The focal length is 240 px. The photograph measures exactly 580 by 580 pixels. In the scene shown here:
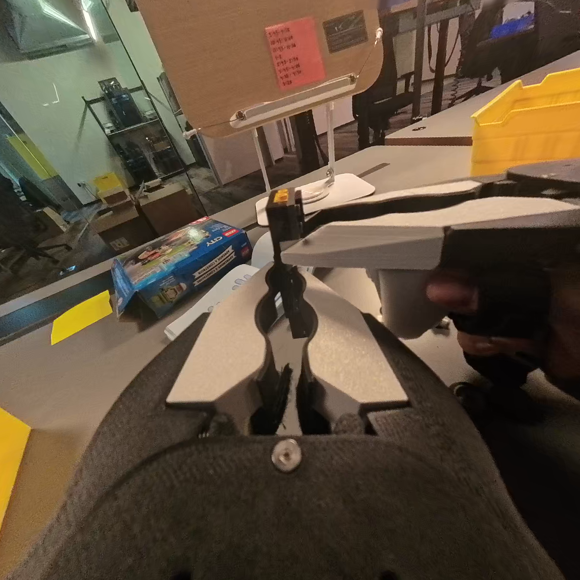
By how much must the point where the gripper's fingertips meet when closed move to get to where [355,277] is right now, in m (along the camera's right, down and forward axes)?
(0.074, 0.001, 0.122)

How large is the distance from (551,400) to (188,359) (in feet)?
0.669

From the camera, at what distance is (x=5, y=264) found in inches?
121.14

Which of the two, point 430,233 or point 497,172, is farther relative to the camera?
point 497,172

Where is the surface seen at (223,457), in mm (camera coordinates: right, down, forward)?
(-14, 34, 50)

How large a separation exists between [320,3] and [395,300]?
50.5 centimetres

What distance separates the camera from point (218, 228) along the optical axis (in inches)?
14.63

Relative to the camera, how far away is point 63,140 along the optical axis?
14.840 feet

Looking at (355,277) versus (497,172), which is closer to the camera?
(355,277)

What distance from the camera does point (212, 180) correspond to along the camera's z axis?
14.309 ft

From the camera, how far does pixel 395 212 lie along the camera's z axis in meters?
0.131

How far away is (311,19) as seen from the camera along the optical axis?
0.368 meters

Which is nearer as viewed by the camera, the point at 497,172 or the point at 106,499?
the point at 106,499

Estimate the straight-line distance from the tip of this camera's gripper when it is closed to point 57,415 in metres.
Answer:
0.264

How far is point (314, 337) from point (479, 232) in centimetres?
6.2

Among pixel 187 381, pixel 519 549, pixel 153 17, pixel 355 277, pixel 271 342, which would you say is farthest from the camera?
pixel 153 17

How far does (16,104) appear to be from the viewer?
4.047 meters

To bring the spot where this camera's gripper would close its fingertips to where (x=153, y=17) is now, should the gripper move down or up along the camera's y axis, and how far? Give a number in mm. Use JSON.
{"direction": "up", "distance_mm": 351}

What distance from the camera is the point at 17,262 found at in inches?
120.79

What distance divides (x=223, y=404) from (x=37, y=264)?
438.6cm

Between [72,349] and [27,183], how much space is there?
234.47 inches

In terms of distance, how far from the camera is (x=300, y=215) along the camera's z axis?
0.116 meters

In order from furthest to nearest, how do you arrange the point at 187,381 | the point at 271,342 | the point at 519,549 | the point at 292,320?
the point at 271,342
the point at 292,320
the point at 187,381
the point at 519,549

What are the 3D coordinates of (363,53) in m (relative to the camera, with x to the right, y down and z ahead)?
(0.120, -0.385, 0.396)

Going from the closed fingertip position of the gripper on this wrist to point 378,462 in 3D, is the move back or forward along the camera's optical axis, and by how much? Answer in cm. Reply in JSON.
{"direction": "back", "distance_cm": 10.3}

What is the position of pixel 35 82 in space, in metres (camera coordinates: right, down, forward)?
(-4.258, -3.460, 4.066)

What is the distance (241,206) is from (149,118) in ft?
19.974
